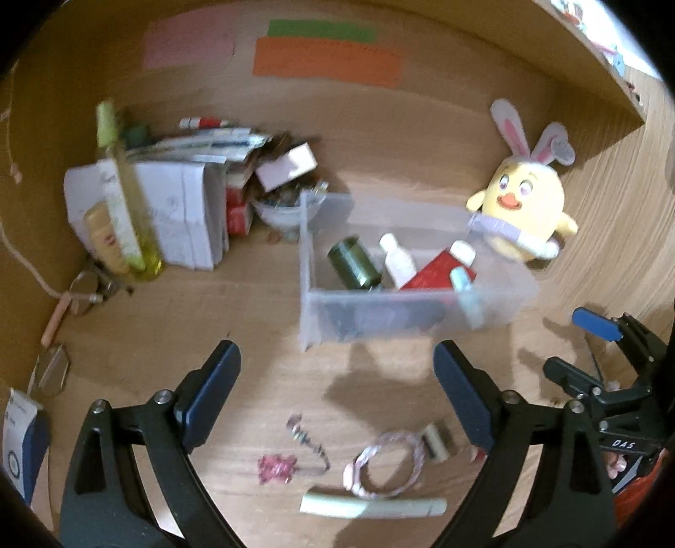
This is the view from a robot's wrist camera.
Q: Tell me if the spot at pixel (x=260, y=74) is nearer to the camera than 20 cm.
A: No
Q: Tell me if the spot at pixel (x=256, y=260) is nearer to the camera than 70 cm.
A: Yes
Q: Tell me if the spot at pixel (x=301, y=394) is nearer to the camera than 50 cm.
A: Yes
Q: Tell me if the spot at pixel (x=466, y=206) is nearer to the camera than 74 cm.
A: Yes
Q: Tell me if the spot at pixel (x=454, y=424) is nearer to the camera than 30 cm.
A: Yes
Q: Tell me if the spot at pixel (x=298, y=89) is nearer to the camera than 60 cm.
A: Yes
